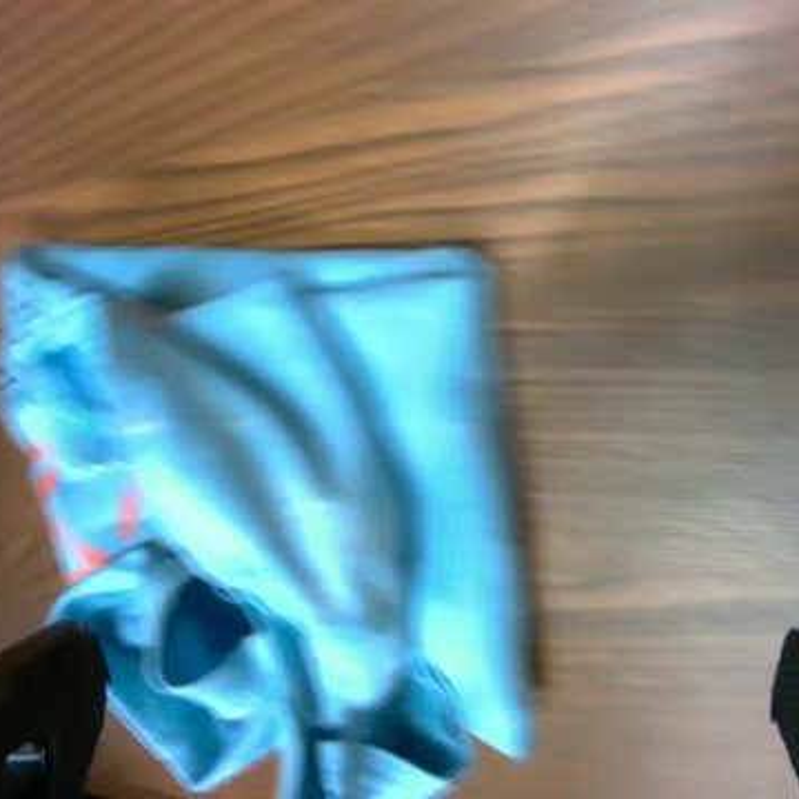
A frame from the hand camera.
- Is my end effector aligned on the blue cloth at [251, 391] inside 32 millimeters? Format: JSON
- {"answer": false}
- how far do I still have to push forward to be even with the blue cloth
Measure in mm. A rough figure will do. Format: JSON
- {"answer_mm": 137}
